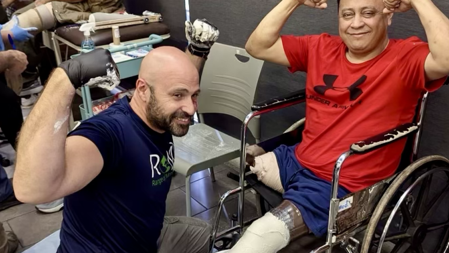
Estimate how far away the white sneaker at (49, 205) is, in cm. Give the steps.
Opposite edges: (35, 208), (63, 201)
Actual span parallel to the image plane ≈ 16.7 cm
Span in pixels = √((63 - 35)² + (208 - 201)²) = 29 px
Focal length ≈ 430 px
Depth = focal length · actual span / span in pixels = 430 · 16.7 / 29 = 247.6 cm
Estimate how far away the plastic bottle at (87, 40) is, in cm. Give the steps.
Opposite edges: (86, 23), (88, 52)
Actual span parallel to the image plane ≈ 16.9 cm
Span in pixels = √((88 - 86)² + (52 - 23)²) = 29 px
Depth = focal length · actual span / span in pixels = 430 · 16.9 / 29 = 250.6 cm
